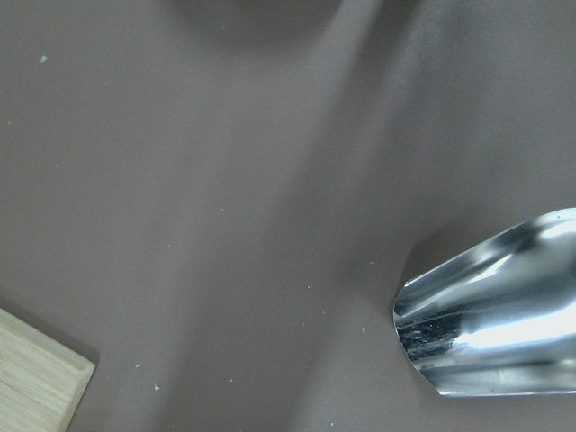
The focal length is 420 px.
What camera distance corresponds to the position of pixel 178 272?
282 millimetres

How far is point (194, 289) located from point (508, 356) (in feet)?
0.65

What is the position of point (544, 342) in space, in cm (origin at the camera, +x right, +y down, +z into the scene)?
(14.7, 7.3, 23.8)

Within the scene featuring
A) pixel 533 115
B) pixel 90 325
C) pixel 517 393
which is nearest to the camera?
pixel 517 393

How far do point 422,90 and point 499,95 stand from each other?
0.156 ft

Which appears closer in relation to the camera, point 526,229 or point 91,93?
point 526,229

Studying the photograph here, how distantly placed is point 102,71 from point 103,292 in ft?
0.51

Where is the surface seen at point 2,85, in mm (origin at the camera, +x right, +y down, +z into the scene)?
(-212, -95, 306)

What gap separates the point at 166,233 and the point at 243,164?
2.78 inches

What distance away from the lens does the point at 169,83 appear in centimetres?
29.0

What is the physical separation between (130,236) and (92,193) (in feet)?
0.14

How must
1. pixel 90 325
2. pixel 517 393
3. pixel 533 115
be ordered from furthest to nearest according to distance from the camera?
pixel 90 325 > pixel 533 115 > pixel 517 393

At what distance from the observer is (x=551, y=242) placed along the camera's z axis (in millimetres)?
240

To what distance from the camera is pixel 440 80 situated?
0.27 meters

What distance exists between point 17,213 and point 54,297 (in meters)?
0.07

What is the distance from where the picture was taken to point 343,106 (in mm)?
275

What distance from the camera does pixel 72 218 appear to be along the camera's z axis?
293mm

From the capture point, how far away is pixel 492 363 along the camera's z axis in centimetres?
24.3

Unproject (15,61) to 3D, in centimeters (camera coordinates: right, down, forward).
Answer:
(-20.2, -11.3, 30.6)

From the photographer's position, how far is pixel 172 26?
0.29m

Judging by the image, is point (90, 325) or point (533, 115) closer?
point (533, 115)

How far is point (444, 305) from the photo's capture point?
25.2 cm
